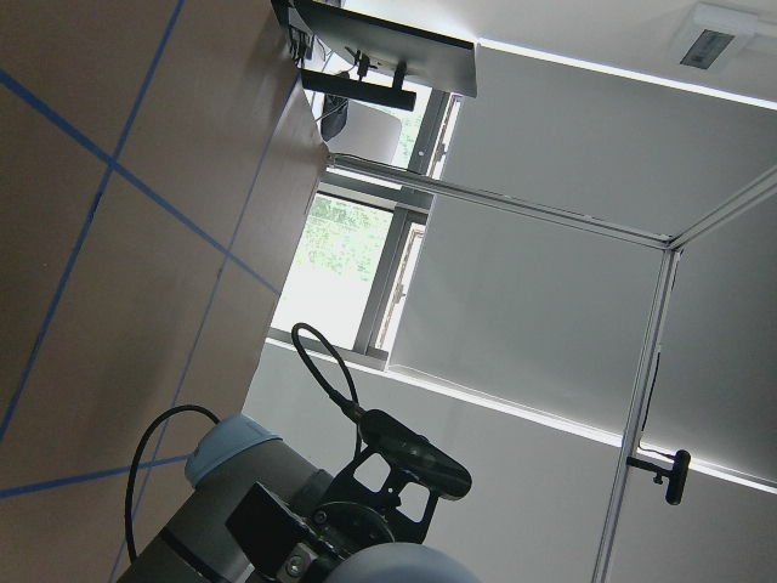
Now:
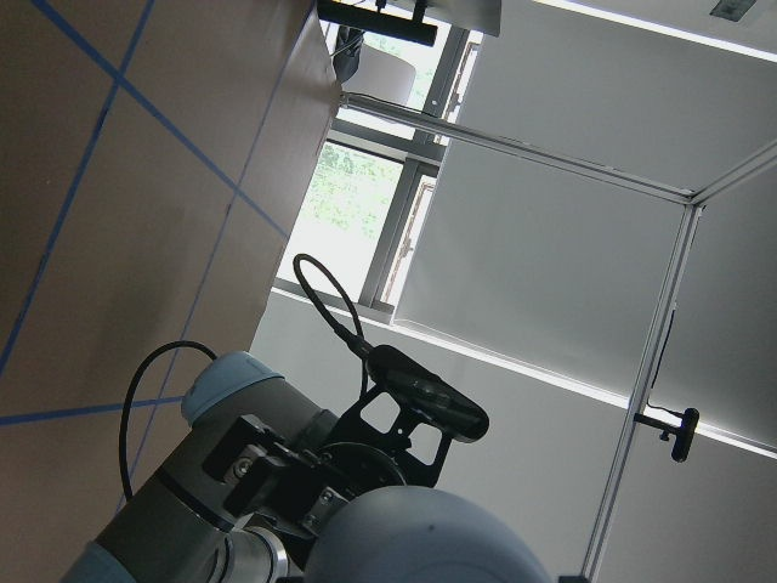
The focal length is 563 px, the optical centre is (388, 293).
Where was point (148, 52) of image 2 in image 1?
[140, 137]
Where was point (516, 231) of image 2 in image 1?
[505, 275]
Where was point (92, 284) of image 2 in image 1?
[87, 356]
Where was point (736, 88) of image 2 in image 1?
[711, 130]
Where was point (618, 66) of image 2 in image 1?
[596, 113]
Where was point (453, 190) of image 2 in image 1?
[441, 239]
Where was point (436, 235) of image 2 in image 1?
[427, 280]
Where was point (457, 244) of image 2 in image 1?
[448, 289]
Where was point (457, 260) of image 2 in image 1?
[448, 305]
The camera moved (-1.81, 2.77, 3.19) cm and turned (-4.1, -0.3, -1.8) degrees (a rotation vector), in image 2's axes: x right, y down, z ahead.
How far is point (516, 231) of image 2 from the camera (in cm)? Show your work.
In image 1: (505, 275)
Lens distortion: small
Corrected for the turn = (505, 275) rotated by (4.1, 0.3, 1.8) degrees = (510, 238)
Parallax in y = 238 - 231 = 7 px, too small to triangulate
Depth: about 243.0 cm
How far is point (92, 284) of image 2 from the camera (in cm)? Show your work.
In image 1: (87, 356)
Lens distortion: small
Corrected for the turn = (87, 356) rotated by (4.1, 0.3, 1.8) degrees = (91, 306)
Parallax in y = 306 - 284 = 22 px
Pixels from centre = 306 - 293 = 13 px
Depth = (focal length * move down - pixels from centre * move ahead) / parallax = (563 * 2.77 - 13 * 3.19) / 22 = (1559.51 - 41.47) / 22 = 1518.04 / 22 = 69.0 cm
